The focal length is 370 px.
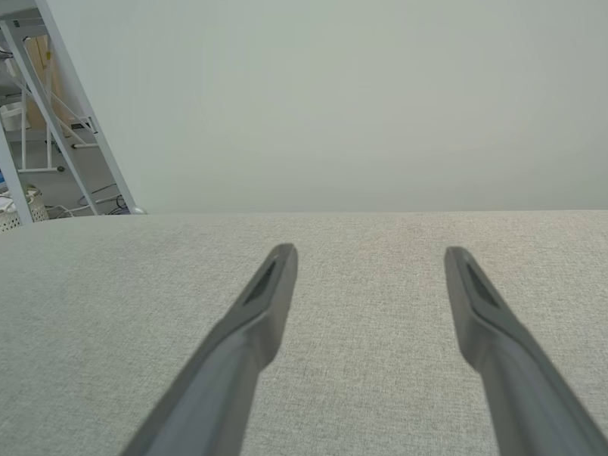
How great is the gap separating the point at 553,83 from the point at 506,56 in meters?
0.08

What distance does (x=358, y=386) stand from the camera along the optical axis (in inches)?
9.36

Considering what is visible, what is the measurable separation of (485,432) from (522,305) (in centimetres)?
11.1

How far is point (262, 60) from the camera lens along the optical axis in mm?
621

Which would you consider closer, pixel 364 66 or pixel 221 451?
pixel 221 451

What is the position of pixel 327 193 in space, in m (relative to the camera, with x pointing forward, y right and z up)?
(0.717, 0.047, 0.068)

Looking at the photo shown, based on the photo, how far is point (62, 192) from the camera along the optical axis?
1985mm

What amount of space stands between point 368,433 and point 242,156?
1.997 feet

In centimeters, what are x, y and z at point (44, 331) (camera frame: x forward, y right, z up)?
(35.6, -22.8, -9.1)

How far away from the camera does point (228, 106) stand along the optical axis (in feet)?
2.27

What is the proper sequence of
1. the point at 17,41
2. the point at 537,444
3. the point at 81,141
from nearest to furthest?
the point at 537,444 < the point at 17,41 < the point at 81,141

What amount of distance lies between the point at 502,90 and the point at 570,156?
0.16 meters

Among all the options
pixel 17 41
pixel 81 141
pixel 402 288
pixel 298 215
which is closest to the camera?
pixel 402 288

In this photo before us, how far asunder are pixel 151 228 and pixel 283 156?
0.933 ft

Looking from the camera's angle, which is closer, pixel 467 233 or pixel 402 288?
pixel 402 288

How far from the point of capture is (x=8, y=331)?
0.37 metres

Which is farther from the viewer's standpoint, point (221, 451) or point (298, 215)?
point (298, 215)

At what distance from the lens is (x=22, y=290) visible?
1.402 feet

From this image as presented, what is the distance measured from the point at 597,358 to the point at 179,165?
2.533ft

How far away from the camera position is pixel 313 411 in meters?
0.23

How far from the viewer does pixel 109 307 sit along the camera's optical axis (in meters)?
0.36

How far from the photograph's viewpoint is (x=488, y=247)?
338 mm

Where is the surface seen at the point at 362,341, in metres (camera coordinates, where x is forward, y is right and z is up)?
(0.267, 0.043, -0.082)
